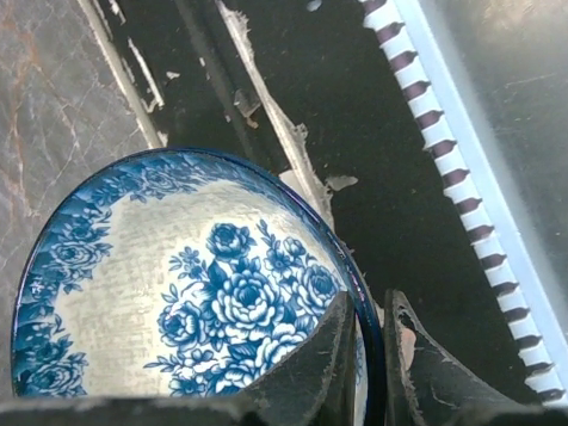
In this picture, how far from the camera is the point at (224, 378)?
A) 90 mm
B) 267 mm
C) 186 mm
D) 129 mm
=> C)
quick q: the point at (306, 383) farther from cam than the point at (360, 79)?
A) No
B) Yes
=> A)
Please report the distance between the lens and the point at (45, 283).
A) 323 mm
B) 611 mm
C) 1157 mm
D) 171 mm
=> D)
